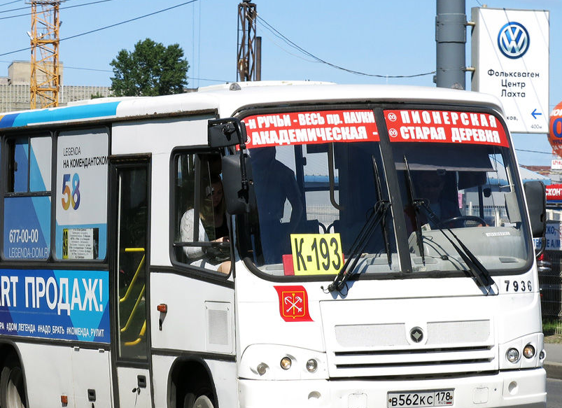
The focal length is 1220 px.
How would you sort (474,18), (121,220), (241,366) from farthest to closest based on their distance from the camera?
(474,18) > (121,220) > (241,366)

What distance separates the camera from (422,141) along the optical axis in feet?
28.5

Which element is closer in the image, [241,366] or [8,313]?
[241,366]

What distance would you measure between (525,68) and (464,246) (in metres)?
14.5

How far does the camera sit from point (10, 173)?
36.0 ft

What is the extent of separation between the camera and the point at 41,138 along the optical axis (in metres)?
10.6

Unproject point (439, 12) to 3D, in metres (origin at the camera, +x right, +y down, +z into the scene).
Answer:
(2.40, -2.91, 18.68)

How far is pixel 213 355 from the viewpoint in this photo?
836cm

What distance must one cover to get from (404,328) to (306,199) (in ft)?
3.59

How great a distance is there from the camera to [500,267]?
28.3ft

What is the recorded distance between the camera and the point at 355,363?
317 inches

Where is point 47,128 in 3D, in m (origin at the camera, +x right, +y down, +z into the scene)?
(-2.01, -0.65, 10.49)

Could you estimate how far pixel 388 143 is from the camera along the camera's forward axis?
859cm

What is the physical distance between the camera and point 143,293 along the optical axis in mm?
9176

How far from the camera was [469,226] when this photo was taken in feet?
28.5

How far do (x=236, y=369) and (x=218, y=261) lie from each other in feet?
2.56

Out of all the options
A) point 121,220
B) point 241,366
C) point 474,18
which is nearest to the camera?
point 241,366

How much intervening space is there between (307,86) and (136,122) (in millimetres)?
1464

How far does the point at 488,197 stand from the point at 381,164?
92 cm

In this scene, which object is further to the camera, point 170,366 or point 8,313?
point 8,313

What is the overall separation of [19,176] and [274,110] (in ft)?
10.8

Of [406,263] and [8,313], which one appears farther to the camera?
[8,313]

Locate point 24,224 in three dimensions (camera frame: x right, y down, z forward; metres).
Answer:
(-2.26, 0.18, 10.68)
